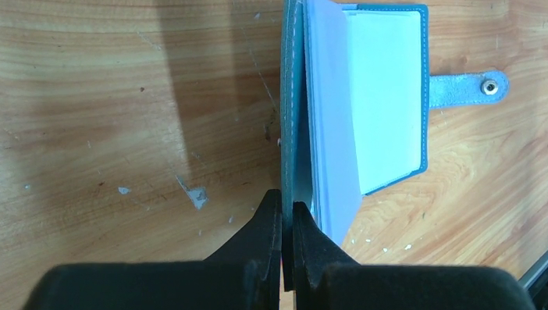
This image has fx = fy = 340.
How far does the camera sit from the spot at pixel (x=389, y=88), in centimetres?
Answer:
18.6 cm
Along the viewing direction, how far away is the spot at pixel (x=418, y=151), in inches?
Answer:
8.2 in
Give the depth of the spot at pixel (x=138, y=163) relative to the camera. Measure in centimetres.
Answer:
12.9 cm
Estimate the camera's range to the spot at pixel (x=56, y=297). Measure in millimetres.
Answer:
34 mm
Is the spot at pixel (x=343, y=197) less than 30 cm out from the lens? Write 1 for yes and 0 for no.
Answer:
1
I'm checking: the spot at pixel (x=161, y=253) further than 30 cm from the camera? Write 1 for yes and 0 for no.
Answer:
0
